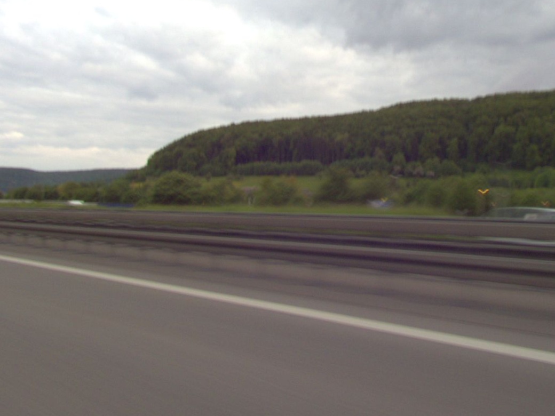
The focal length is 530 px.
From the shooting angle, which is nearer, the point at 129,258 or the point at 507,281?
the point at 507,281

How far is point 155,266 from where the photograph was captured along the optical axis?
11989 mm

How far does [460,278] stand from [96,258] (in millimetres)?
10366

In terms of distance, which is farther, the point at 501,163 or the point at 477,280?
the point at 501,163

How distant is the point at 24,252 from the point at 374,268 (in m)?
12.3

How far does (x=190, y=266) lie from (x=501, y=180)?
110 feet

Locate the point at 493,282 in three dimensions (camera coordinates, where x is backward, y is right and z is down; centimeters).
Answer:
(-642, 264, 88)

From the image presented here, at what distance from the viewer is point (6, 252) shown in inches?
640

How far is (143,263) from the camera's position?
42.9 feet

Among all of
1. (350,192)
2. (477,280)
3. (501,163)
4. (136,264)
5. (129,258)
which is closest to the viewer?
(477,280)

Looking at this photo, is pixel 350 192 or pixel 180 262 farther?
pixel 350 192

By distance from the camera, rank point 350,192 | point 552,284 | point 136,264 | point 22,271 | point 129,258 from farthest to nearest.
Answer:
point 350,192 > point 129,258 > point 136,264 > point 22,271 > point 552,284

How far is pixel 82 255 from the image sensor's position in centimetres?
1488

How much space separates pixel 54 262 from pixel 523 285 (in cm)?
1102

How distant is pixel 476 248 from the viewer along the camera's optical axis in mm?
9542

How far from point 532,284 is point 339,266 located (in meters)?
2.82

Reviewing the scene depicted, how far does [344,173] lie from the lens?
78889 mm

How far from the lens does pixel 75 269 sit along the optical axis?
12073 millimetres

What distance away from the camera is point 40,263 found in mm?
13432

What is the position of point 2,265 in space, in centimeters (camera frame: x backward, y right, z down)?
(-1294, -648, 130)

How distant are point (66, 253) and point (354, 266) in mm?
10591

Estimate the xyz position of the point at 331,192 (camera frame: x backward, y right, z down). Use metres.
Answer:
(-78.62, 8.07, -2.25)

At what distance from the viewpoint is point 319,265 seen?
8331 mm
